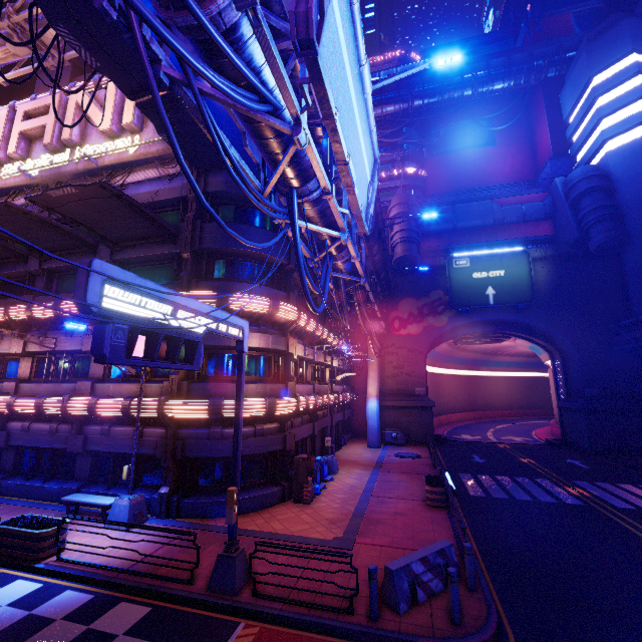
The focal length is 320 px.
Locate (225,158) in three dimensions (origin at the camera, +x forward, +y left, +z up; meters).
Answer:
(6.63, 1.98, 3.35)

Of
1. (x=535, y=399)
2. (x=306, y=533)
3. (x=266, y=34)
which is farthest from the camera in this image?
(x=535, y=399)

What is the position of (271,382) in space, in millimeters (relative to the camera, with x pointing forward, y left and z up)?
(15500, 2398, -2979)

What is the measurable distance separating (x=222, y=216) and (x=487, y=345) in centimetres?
4755

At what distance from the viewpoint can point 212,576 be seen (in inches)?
333

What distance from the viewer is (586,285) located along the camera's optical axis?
2992 cm

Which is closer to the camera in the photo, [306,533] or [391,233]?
[306,533]

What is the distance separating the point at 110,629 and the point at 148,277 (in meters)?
13.9

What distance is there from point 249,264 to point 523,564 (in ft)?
51.7

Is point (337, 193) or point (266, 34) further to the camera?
point (337, 193)

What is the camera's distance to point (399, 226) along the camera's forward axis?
106 ft

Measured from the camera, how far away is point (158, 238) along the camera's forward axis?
1585 cm

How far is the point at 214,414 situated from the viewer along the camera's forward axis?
1320 centimetres

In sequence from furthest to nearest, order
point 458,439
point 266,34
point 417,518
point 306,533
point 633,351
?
point 458,439 > point 633,351 > point 417,518 > point 306,533 > point 266,34

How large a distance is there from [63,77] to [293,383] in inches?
1141

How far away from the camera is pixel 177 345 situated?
267 inches

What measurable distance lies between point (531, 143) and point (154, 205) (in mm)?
50040

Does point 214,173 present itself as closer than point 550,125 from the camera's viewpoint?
Yes

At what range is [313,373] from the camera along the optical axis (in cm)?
2358

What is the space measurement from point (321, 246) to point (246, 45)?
815cm

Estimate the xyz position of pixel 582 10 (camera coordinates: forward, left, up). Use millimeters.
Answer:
(41219, -33555, 39866)

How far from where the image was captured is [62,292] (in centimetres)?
1823

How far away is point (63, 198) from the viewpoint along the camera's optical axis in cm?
1288
